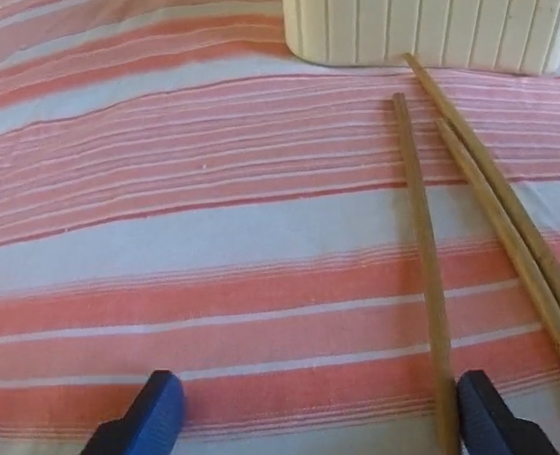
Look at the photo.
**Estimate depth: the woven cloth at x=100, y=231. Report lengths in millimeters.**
about 160 mm

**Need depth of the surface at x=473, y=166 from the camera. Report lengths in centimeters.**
about 16.1 cm

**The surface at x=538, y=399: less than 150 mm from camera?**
yes

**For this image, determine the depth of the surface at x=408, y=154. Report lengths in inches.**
about 6.7 in

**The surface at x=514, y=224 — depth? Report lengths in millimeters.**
about 145 mm

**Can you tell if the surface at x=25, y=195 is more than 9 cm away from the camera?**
yes

